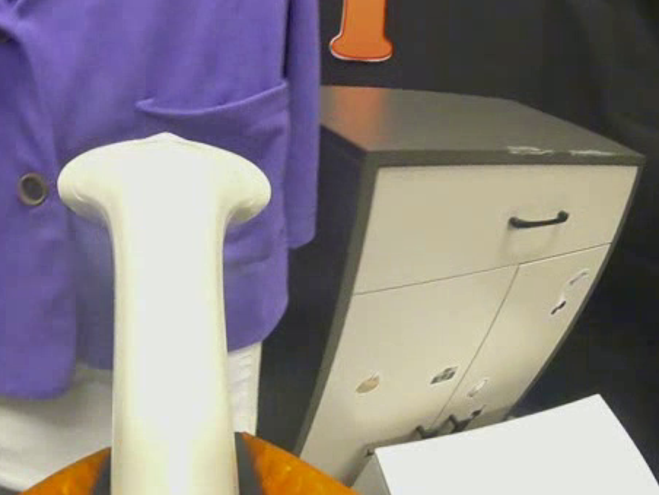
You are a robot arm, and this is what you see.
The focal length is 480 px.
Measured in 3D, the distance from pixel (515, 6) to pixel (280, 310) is 1462 millimetres.
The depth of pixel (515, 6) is 1302 millimetres.
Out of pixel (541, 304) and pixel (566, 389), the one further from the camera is pixel (566, 389).
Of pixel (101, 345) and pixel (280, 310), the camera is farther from pixel (280, 310).
